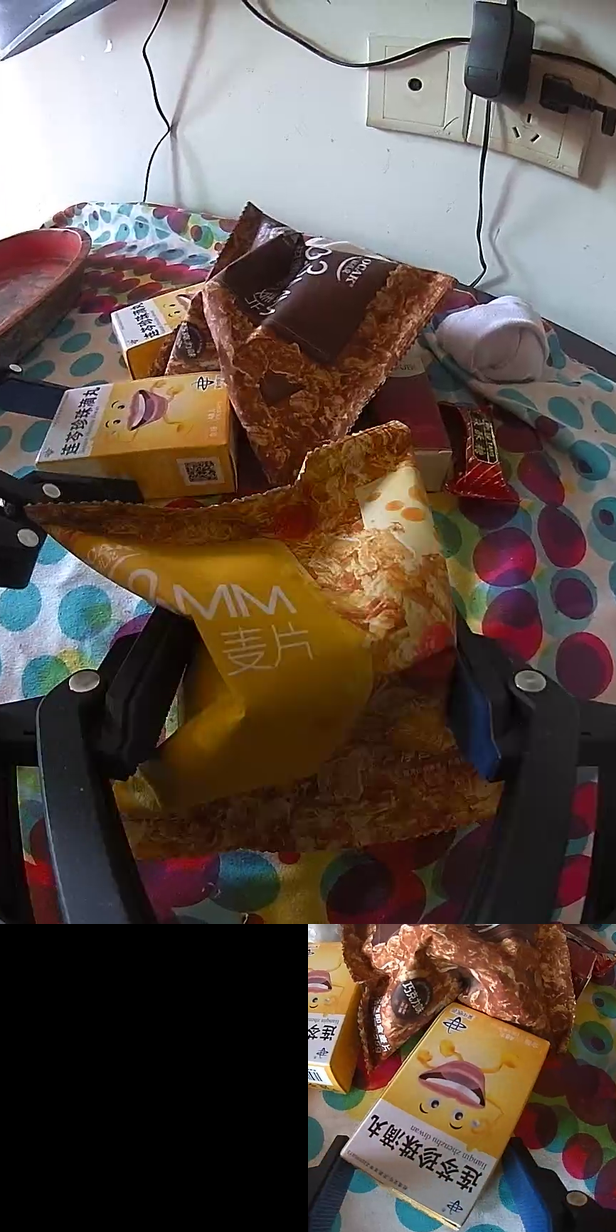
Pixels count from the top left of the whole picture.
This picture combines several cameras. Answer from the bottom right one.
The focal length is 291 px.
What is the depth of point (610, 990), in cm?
16.7
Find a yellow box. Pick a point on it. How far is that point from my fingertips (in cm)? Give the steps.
Where the fingertips would meet: at (426, 1136), depth ≈ 13.1 cm
Yellow box: at (438, 1114), depth ≈ 10.4 cm
Ahead = object depth - fingertip depth = 10.4 - 13.1 = -2.7 cm
Right of the fingertips ≈ 0.4 cm
Down from the fingertips ≈ -1.5 cm
Total distance = √(ahead² + right² + down²) = √((-2.7)² + 0.4² + (-1.5)²) = 3.1 cm
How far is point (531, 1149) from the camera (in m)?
0.123
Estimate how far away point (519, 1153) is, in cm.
9.7
